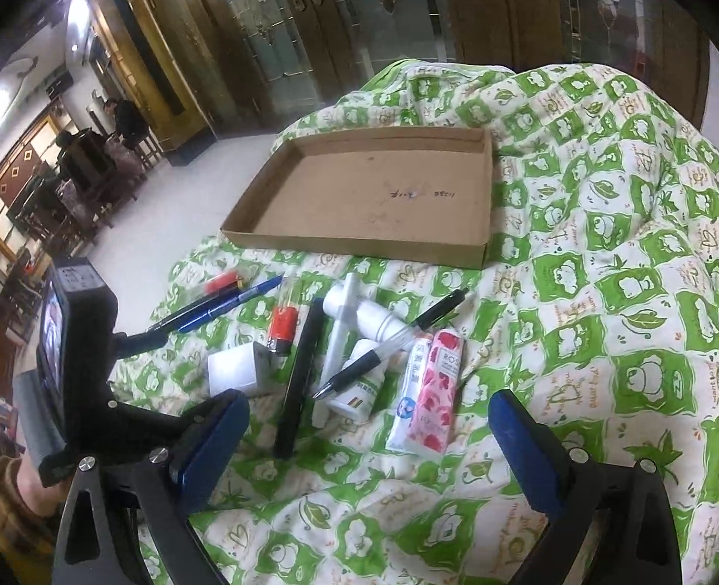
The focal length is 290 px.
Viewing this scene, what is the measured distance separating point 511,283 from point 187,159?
2.821 metres

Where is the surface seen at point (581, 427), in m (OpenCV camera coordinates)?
(0.096, 0.057, 0.089)

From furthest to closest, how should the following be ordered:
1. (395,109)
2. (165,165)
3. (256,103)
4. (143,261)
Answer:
(165,165) > (256,103) > (143,261) > (395,109)

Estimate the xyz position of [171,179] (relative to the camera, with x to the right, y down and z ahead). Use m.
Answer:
(-1.677, -1.035, 2.083)

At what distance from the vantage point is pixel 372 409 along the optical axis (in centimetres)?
20.7

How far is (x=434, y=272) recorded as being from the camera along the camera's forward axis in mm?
267

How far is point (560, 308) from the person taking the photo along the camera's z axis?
16.6 cm

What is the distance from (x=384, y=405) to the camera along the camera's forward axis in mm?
208

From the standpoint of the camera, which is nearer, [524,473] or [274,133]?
[524,473]

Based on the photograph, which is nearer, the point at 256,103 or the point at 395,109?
the point at 395,109

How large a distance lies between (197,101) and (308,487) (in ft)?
9.558

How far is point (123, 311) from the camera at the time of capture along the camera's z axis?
4.302 ft

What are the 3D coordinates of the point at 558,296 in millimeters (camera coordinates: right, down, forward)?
(139, 0, 171)

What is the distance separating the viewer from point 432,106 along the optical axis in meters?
0.355

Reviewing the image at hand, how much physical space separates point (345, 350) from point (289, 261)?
0.128 m

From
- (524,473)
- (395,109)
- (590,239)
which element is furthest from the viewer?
(395,109)

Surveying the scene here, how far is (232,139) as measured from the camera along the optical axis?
2114mm

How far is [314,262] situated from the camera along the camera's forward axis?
306mm

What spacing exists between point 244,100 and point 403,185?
6.831 ft

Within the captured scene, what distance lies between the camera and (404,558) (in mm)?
97

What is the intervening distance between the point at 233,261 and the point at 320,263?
120mm

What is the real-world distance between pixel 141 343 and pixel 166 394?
7.9 centimetres

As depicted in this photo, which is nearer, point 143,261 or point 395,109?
point 395,109
